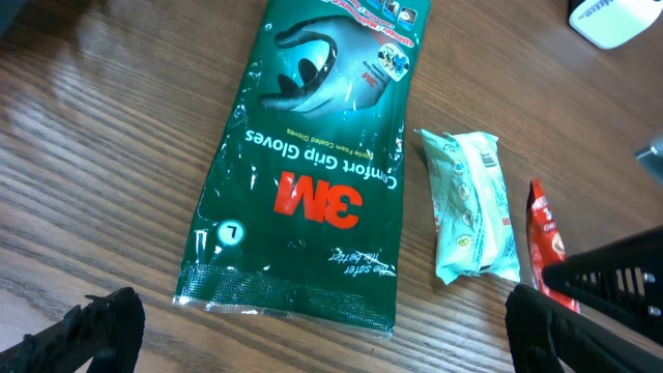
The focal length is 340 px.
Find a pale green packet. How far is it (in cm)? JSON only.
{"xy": [478, 252], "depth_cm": 24.6}
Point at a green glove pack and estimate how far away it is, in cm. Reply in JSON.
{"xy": [291, 254], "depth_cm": 21.2}
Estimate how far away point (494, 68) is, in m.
0.35
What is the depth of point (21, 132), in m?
0.19
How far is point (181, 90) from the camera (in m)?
0.22
